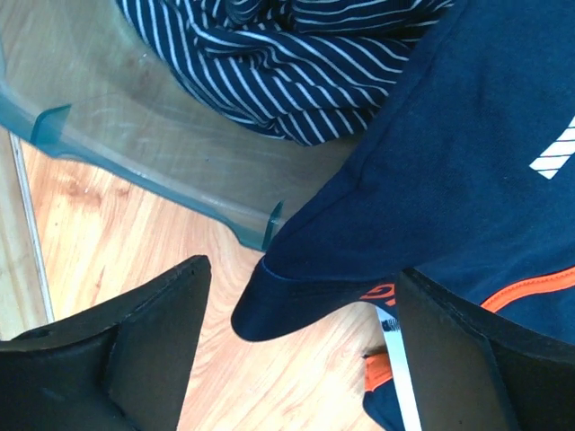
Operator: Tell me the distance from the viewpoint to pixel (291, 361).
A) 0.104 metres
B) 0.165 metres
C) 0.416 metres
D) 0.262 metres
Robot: D) 0.262 metres
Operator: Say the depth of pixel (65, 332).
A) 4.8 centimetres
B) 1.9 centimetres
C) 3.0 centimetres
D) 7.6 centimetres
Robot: D) 7.6 centimetres
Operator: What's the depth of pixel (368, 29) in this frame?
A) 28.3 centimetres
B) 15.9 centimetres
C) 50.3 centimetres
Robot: B) 15.9 centimetres
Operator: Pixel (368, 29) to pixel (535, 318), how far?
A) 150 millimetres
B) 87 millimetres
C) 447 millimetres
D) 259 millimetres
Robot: A) 150 millimetres
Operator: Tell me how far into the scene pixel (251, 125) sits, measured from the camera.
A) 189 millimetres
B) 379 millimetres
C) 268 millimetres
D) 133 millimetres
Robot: A) 189 millimetres
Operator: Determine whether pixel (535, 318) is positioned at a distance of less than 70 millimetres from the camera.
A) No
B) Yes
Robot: A) No
